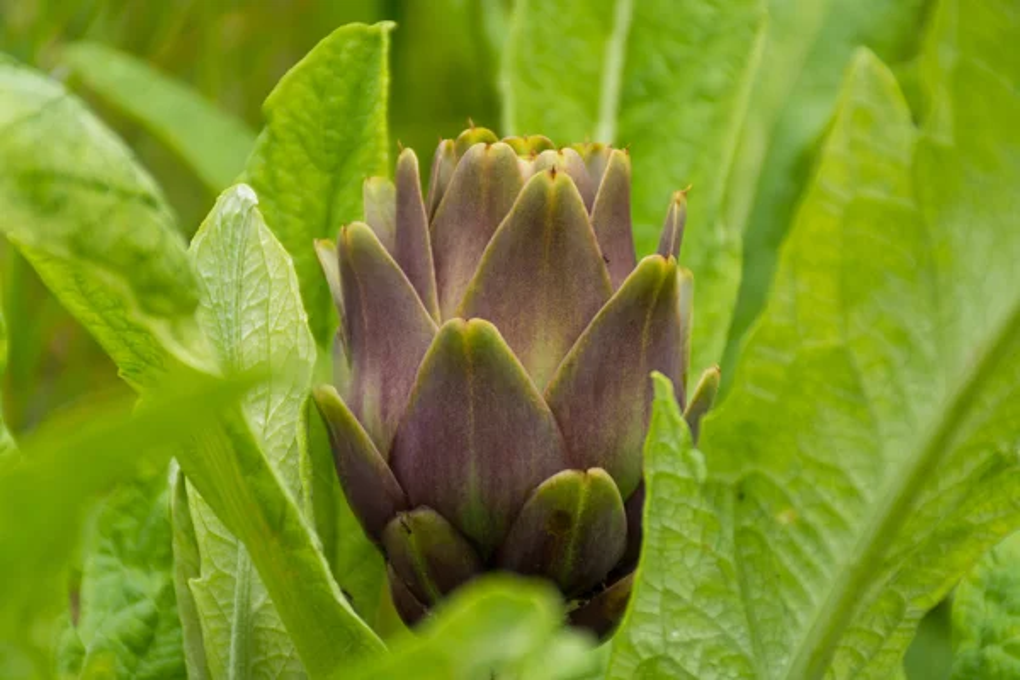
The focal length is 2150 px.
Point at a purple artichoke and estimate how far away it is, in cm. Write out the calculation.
Position in the image: (502, 369)
Edges: (495, 566), (512, 138)
Size in the image = √((512 - 495)² + (566 - 138)²) = 428 px
Physical size ≈ 9.0 cm
Distance = focal length · physical size / size in the image = 2150 · 9.0 / 428 = 45.2 cm
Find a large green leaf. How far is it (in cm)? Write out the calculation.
Position in the image: (274, 420)
Edges: (243, 675), (250, 189)
Size in the image = √((250 - 243)² + (675 - 189)²) = 486 px
Physical size ≈ 10.4 cm
Distance = focal length · physical size / size in the image = 2150 · 10.4 / 486 = 46.0 cm
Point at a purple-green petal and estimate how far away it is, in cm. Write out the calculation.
Position in the image: (623, 371)
Edges: (583, 468), (665, 259)
Size in the image = √((665 - 583)² + (468 - 259)²) = 225 px
Physical size ≈ 4.7 cm
Distance = focal length · physical size / size in the image = 2150 · 4.7 / 225 = 44.9 cm
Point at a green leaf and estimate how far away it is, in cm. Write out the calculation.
Position in the image: (323, 152)
Edges: (320, 345), (347, 26)
Size in the image = √((347 - 320)² + (345 - 26)²) = 320 px
Physical size ≈ 7.7 cm
Distance = focal length · physical size / size in the image = 2150 · 7.7 / 320 = 51.7 cm
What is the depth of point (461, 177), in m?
0.465
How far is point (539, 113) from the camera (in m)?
0.623
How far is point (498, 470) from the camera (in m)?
0.440
